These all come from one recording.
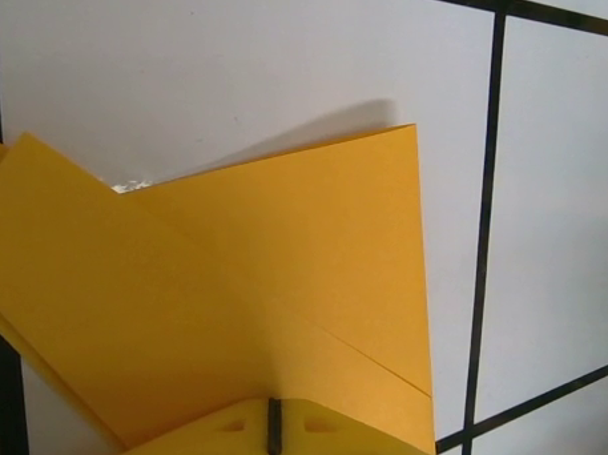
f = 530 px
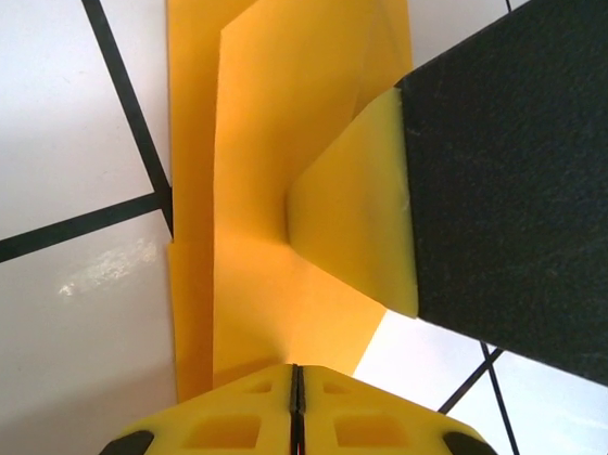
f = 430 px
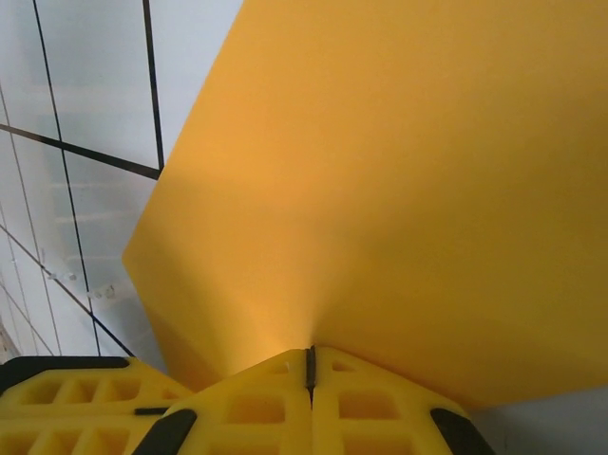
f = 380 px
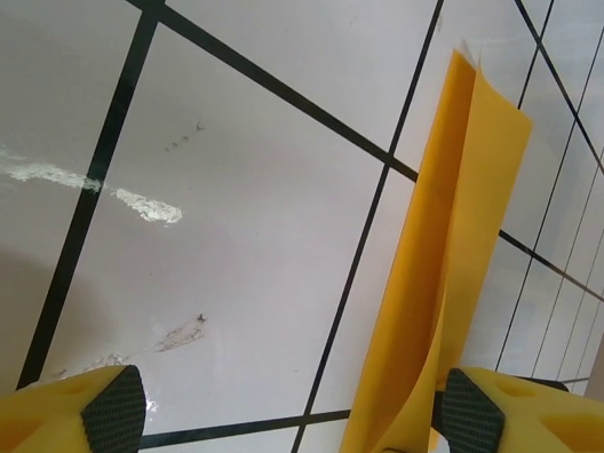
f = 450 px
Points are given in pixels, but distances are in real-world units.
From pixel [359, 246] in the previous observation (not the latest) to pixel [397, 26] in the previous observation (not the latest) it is 4 centimetres.
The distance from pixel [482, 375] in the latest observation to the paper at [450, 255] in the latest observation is 13 centimetres.
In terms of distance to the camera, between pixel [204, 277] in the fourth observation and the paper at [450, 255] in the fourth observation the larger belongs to the paper at [450, 255] in the fourth observation.
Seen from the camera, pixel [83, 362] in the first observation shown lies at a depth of 7 centimetres.
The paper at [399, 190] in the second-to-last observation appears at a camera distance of 7 centimetres.
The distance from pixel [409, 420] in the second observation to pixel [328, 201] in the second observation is 4 centimetres.
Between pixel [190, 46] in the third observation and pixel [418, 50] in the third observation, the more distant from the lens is pixel [190, 46] in the third observation.
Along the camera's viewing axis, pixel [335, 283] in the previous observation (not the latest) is 8 centimetres out.
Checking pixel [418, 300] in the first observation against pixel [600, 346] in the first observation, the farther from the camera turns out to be pixel [600, 346] in the first observation.
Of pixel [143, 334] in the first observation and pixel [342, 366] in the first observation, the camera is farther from pixel [342, 366] in the first observation.
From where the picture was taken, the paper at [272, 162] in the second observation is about 10 centimetres away.
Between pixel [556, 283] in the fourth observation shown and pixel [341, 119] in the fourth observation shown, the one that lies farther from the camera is pixel [556, 283] in the fourth observation shown.
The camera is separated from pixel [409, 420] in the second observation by 7 centimetres.
